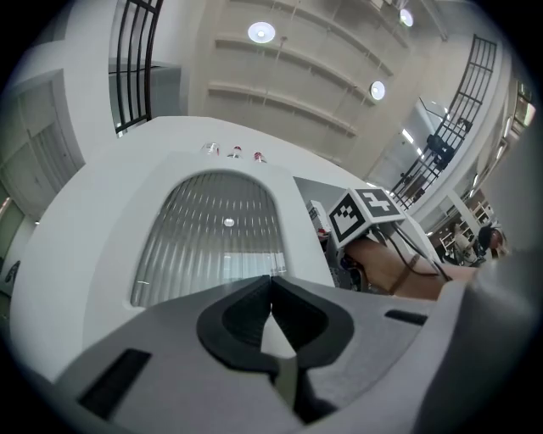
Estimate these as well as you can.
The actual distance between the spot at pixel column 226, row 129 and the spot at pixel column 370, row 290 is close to 1.683m.
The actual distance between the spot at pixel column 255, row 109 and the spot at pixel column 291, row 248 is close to 4.772m.
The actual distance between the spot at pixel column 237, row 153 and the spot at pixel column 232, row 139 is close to 0.840m.
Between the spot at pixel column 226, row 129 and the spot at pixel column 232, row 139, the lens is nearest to the spot at pixel column 232, row 139.
